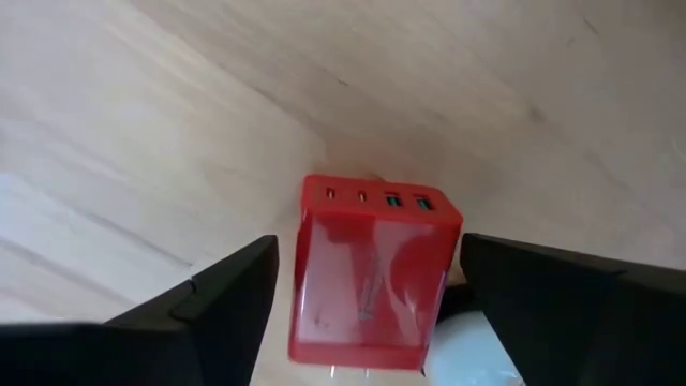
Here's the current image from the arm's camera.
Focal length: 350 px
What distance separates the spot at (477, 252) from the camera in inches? 3.8 inches
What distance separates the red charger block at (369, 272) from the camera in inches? 3.8 inches
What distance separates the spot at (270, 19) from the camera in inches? 3.8 inches
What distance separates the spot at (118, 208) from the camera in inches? 4.6 inches
